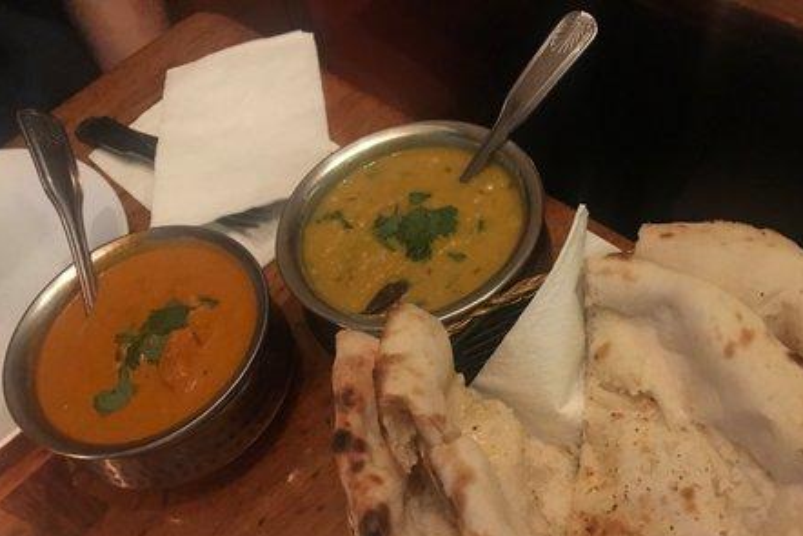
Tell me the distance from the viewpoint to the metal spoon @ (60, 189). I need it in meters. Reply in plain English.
Relative to the camera, the metal spoon @ (60, 189) sits at a depth of 0.757 meters.

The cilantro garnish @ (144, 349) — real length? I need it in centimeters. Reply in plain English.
Measured along its longest side, the cilantro garnish @ (144, 349) is about 7.9 centimeters.

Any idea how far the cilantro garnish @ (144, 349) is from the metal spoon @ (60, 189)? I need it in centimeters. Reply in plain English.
The Euclidean distance from the cilantro garnish @ (144, 349) to the metal spoon @ (60, 189) measures 12.5 centimeters.

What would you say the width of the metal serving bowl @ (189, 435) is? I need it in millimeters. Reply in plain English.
The breadth of the metal serving bowl @ (189, 435) is about 142 millimeters.

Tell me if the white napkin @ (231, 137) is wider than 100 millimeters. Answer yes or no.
Yes

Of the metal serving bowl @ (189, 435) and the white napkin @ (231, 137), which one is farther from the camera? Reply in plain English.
Between the white napkin @ (231, 137) and the metal serving bowl @ (189, 435), the more distant from the lens is the white napkin.

